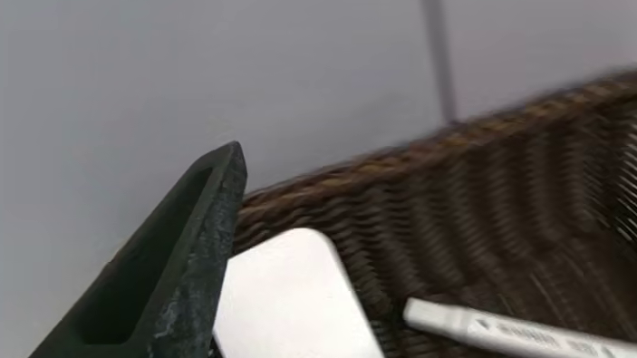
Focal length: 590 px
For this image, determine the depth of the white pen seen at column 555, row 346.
26 cm

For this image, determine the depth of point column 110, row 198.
26 cm

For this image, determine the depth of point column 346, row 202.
27 cm

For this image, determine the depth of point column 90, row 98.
23 cm

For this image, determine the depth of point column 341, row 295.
25 cm

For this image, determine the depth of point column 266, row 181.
27 cm

